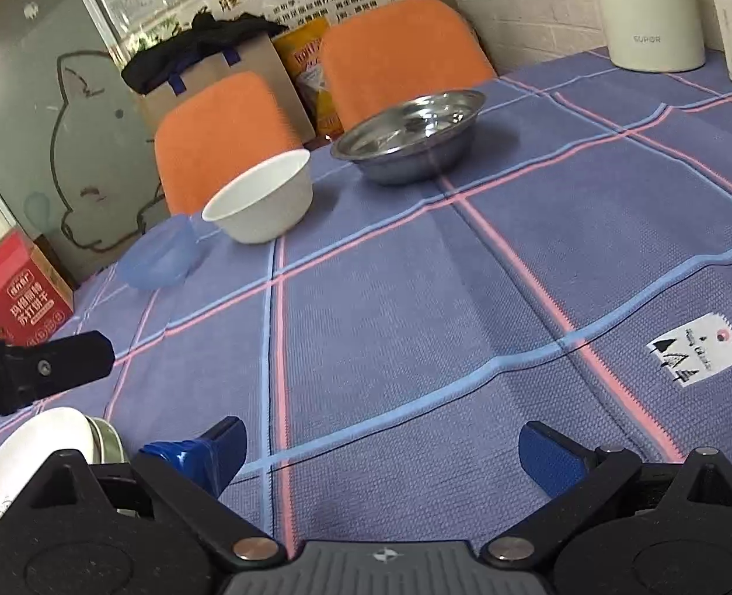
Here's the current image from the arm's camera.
Input: Does the surface at column 502, row 54 appear closer to the camera than the plates @ column 32, row 449 in this picture? Yes or no?
Output: no
Input: quick q: the surface at column 671, row 32 farther from cam than the surface at column 441, row 490? Yes or no?
Output: yes
Input: Report the point-to-point distance between the surface at column 671, row 32 and the plates @ column 32, row 449. Round it. Spell it out.
Output: seventy-two centimetres
